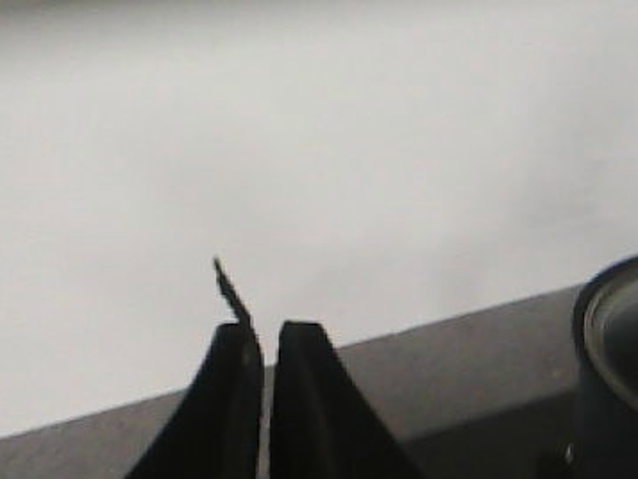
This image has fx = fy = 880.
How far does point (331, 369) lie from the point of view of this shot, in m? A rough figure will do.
0.10
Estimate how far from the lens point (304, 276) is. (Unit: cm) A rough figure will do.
57
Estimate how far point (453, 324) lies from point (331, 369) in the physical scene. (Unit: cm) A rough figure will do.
54
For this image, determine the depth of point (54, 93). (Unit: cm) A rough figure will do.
45
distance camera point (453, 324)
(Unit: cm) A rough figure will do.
62
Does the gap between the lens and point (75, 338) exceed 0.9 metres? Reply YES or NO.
NO.
